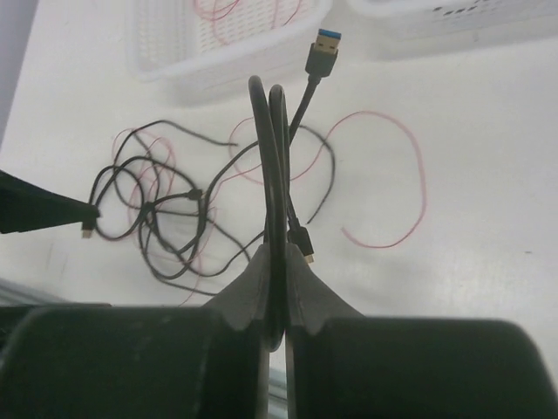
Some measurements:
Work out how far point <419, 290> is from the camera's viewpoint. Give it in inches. About 14.2 in
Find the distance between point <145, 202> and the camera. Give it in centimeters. About 50.9 cm
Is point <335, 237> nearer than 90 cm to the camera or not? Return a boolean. True
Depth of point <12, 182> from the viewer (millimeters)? About 255 mm
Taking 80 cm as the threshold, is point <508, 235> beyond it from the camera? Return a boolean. False
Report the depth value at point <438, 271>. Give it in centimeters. About 35.7 cm
